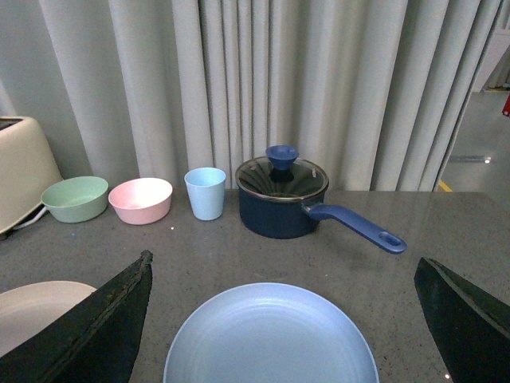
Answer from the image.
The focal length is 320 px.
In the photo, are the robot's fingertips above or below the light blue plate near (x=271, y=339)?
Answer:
above
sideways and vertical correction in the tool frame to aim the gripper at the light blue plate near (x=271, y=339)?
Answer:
0.010 metres right and 0.267 metres down
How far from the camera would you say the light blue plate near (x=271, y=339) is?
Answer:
roughly 0.376 metres
